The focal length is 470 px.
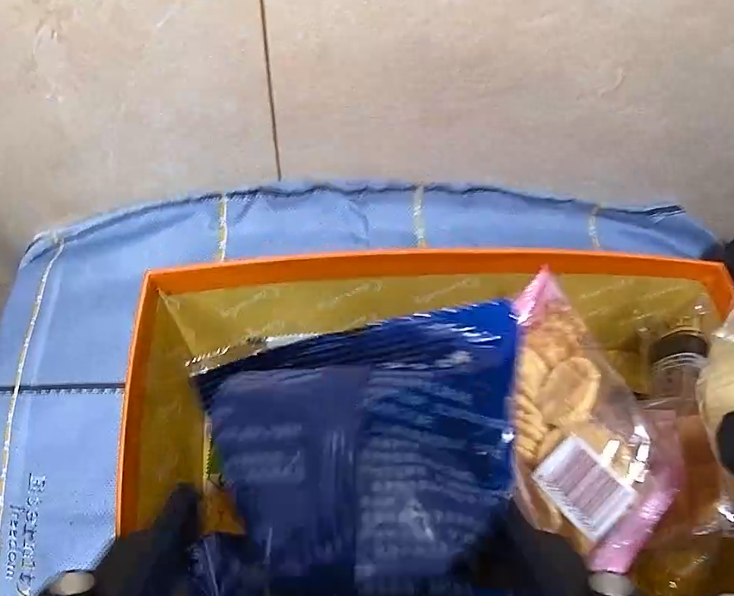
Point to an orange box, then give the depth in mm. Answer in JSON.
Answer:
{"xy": [134, 403], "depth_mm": 166}

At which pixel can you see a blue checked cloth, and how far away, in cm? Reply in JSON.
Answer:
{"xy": [57, 342], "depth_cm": 29.6}

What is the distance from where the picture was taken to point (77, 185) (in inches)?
12.79

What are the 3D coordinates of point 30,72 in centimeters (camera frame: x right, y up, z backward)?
(-22.4, 16.9, -23.3)

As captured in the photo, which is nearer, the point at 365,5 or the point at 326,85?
the point at 365,5

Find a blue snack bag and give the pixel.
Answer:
(368, 464)

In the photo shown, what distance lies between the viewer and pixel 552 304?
0.173m

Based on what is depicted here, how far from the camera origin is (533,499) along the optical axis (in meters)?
0.140

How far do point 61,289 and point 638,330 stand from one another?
17.40 inches

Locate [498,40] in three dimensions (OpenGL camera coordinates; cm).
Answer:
(8.3, 16.5, -25.5)

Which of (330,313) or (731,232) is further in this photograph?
(731,232)

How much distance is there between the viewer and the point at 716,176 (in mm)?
324

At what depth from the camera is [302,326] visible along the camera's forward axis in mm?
251

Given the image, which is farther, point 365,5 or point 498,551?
point 365,5

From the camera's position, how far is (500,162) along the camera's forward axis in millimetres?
338

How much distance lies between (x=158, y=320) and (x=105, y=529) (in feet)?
0.480

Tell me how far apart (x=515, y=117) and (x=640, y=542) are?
27.6cm

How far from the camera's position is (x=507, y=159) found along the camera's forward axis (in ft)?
1.099

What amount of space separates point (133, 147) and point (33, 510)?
268mm

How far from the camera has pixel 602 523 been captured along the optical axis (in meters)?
0.126
